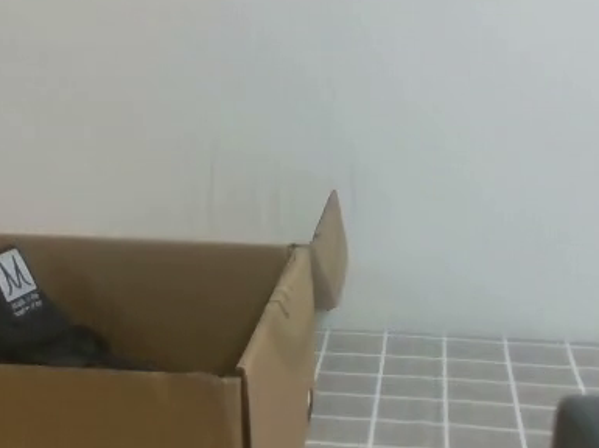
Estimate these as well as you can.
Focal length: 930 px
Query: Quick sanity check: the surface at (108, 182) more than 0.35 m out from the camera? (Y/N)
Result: Y
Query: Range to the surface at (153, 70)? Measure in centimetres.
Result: About 76.8 cm from the camera.
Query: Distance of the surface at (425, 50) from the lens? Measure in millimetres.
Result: Looks like 735 mm.
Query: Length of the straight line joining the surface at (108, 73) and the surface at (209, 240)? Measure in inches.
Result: Roughly 6.3 in.
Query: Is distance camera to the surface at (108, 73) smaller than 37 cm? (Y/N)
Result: N
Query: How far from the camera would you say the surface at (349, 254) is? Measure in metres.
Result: Around 0.784 m.
